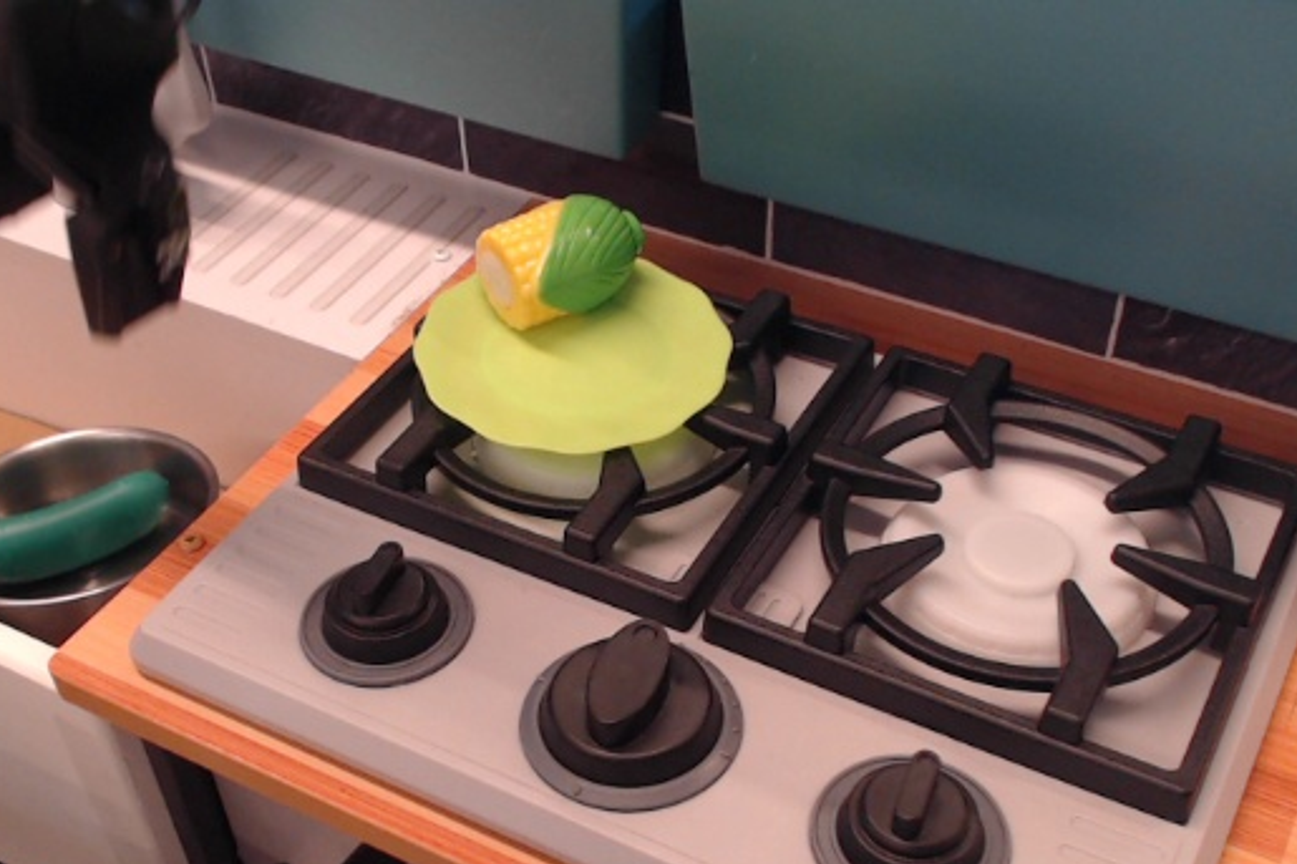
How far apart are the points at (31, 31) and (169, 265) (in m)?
0.06
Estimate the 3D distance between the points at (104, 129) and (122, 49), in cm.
2.0
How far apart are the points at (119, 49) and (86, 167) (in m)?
0.03
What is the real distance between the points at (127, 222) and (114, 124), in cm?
2.4
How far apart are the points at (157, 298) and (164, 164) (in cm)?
6.1
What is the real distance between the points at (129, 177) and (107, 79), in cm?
2.7
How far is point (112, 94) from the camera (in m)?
0.39
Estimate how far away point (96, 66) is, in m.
0.38
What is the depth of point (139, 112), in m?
0.39
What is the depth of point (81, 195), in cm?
40.0
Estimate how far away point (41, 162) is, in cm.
40.6
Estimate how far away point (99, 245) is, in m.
0.39
